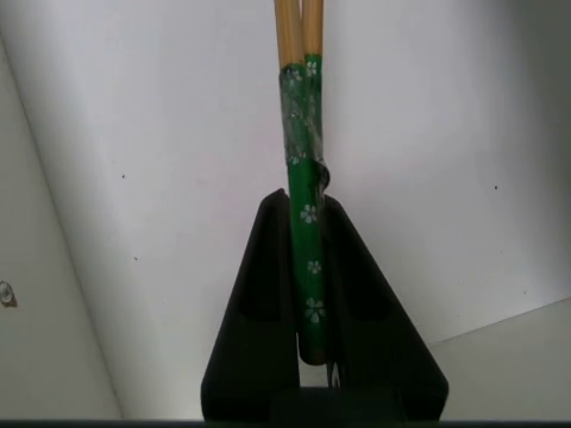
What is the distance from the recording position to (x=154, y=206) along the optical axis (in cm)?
20.4

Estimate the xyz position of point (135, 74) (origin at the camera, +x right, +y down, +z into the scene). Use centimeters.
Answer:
(-7.9, -7.4, 20.2)

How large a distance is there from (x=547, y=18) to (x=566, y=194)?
0.09m

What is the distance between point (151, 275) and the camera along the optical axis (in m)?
0.20

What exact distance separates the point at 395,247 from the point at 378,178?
3.7 cm

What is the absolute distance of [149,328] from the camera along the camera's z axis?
20.5 centimetres

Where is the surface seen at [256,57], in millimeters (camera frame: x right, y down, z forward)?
(-15, -81, 202)

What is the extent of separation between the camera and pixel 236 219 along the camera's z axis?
0.20 metres

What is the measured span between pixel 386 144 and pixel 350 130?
2.0cm

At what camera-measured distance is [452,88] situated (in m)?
0.20

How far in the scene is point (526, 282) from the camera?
7.94 inches

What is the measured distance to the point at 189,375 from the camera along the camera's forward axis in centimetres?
20.6

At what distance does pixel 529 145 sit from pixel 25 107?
0.26 m

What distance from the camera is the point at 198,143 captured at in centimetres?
20.3

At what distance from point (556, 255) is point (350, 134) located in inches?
4.76

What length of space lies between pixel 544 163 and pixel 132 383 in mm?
242

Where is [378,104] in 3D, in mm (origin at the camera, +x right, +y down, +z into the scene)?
(48, -57, 202)

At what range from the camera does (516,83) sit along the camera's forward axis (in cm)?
19.8
